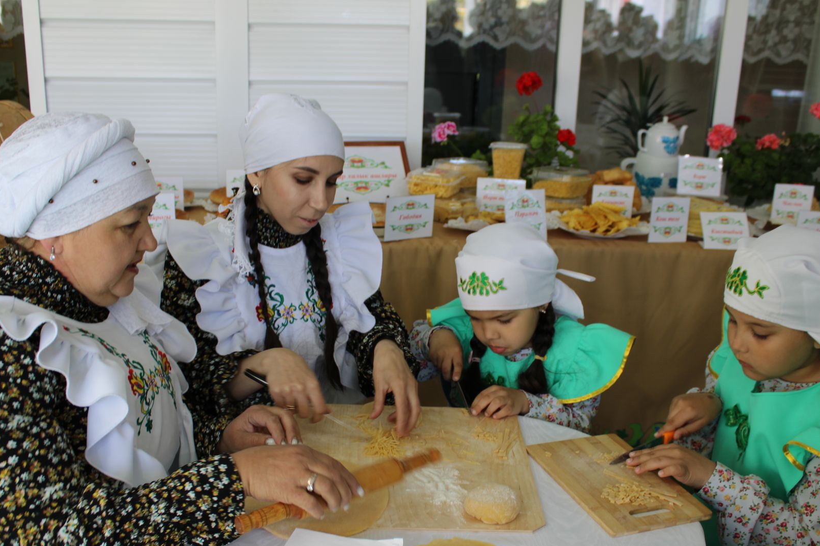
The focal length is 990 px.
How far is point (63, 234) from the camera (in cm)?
138.7
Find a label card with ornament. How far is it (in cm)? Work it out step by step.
Position in the image: (372, 172)
Edges: (336, 193), (405, 152)
Span in pixels = sqrt((405 - 336)^2 + (193 - 152)^2) = 80 px
Physical span ≈ 22.2 cm
Depth = focal length * physical span / span in pixels = 990 * 22.2 / 80 = 274.7 cm
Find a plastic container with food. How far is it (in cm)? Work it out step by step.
Position in the image: (561, 181)
Edges: (531, 177), (591, 185)
Span in pixels = sqrt((591 - 531)^2 + (185 - 177)^2) = 61 px
Physical span ≈ 16.2 cm
Depth = focal length * physical span / span in pixels = 990 * 16.2 / 61 = 262.9 cm
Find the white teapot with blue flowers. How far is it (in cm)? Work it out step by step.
Position in the image: (657, 158)
Edges: (646, 196), (666, 117)
Span in pixels = sqrt((666 - 646)^2 + (196 - 117)^2) = 81 px
Physical span ≈ 23.2 cm
Depth = focal length * physical span / span in pixels = 990 * 23.2 / 81 = 283.6 cm
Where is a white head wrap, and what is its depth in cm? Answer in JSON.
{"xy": [66, 175], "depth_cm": 135.5}
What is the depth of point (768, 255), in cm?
153.5
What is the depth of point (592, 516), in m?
1.373
